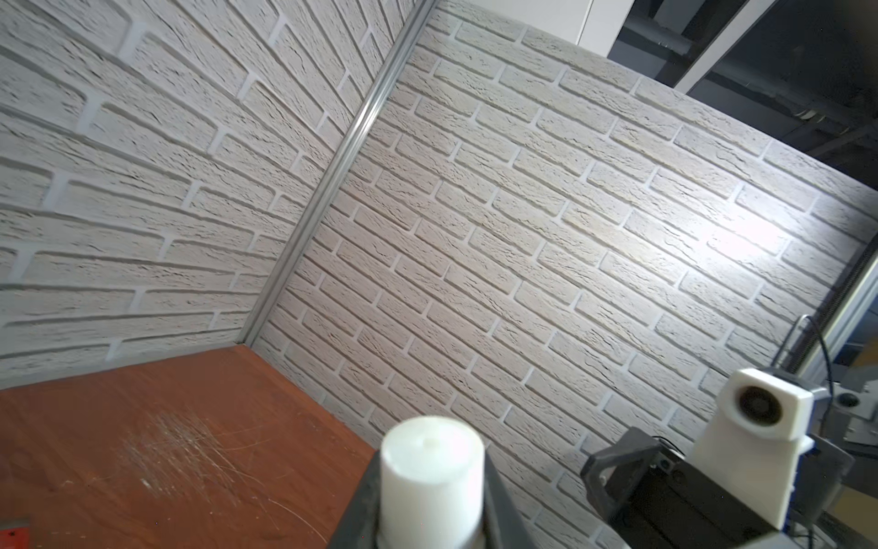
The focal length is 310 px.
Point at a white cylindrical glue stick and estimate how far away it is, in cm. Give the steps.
Location: (431, 449)
Edges: (380, 482), (483, 483)
Span in the image = √((483 − 380)² + (483 − 482)²) = 103 px
True span ≈ 2.3 cm
Depth = focal length × true span ÷ span in the image = 310 × 2.3 ÷ 103 = 6.9 cm
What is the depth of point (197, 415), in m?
0.498
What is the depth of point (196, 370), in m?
0.584
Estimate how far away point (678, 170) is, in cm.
62.5
